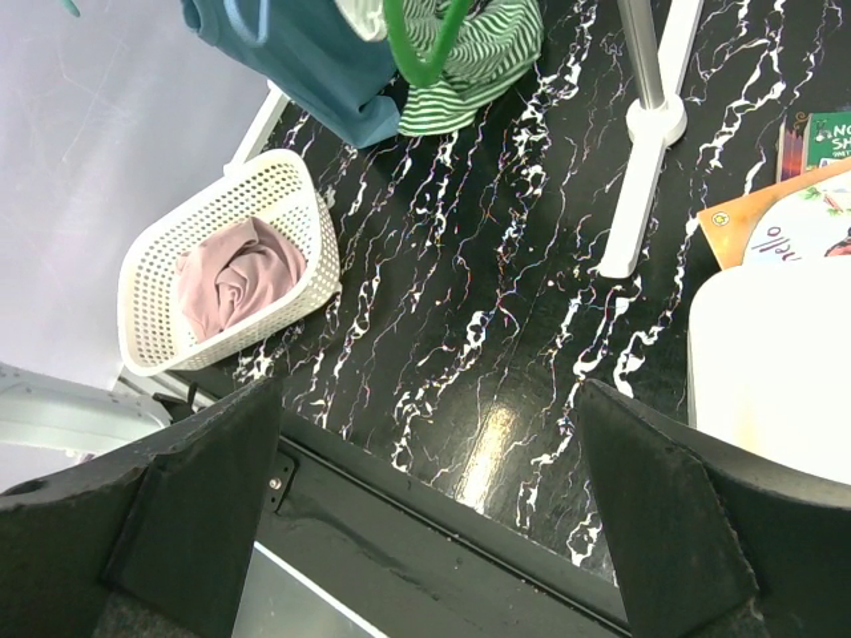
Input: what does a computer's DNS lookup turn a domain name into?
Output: An IP address.
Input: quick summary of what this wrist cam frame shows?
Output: Dark gripper fingers over a black floor with white veining, with a white basket holding pink cloth on the left, hanging clothes at the top, a white-footed metal stand, and some books or cards on the right.
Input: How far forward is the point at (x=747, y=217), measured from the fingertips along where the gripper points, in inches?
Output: Approximately 11.0 inches
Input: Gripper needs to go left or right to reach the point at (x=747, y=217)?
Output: Right
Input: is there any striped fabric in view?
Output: Yes, near the top.
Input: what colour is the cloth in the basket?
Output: The cloth is dusty pink.
